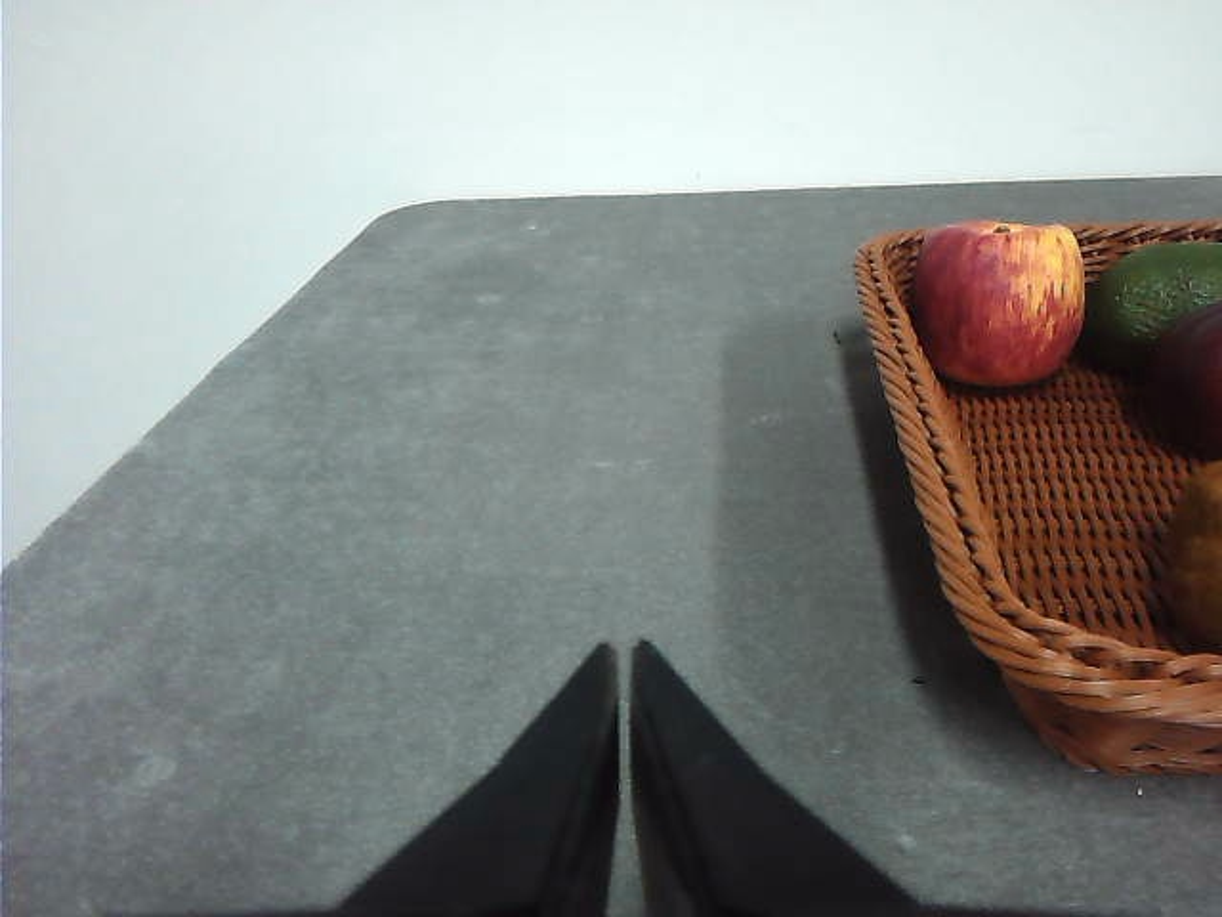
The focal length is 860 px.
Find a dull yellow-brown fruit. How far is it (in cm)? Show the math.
Location: (1194, 535)
Edge pixels: (1194, 474), (1194, 642)
Size in the image = 642 - 474 = 168 px
Real size ≈ 4.8 cm
Distance = focal length × real size / size in the image = 860 × 4.8 / 168 = 24.6 cm
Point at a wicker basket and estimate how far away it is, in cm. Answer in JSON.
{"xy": [1045, 486], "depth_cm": 32.7}
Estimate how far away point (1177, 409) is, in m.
0.33
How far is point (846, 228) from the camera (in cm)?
61.7
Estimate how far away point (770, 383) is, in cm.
42.9
